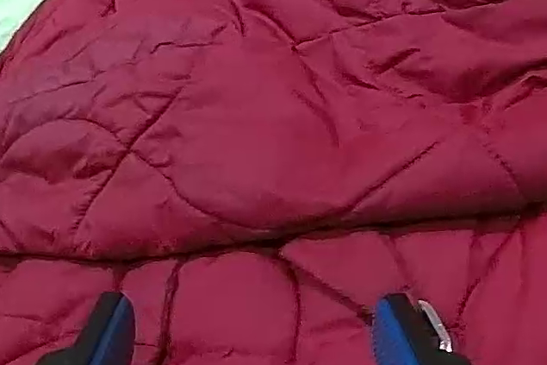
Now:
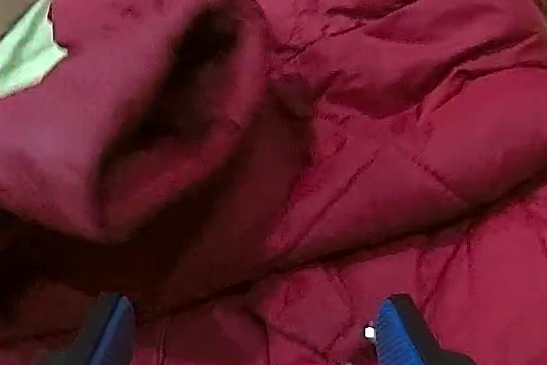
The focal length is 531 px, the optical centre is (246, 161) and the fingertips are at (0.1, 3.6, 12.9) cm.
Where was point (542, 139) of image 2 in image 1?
out of view
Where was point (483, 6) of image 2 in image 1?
out of view
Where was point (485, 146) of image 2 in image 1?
out of view
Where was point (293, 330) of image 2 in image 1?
[333, 290]
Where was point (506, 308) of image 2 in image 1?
out of view
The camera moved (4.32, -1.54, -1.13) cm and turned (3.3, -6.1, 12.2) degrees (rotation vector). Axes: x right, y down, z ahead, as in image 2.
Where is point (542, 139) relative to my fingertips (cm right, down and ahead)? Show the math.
In image 1: out of view, so can't triangulate
Depth ≈ 15.6 cm
Right of the camera ≈ 9.8 cm
Down from the camera ≈ -0.7 cm
From the fingertips = (right, down, depth) − fingertips = (9.8, -0.7, 15.6) − (0.1, 3.6, 12.9) = (9.7, -4.3, 2.7) cm
If I closed now, would that point be between the fingertips? no
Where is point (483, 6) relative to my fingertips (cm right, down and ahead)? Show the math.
In image 1: out of view, so can't triangulate
Depth ≈ 18.3 cm
Right of the camera ≈ 9.1 cm
Down from the camera ≈ -5.9 cm
From the fingertips = (right, down, depth) − fingertips = (9.1, -5.9, 18.3) − (0.1, 3.6, 12.9) = (9.0, -9.5, 5.4) cm
If I closed now, would that point be between the fingertips? no
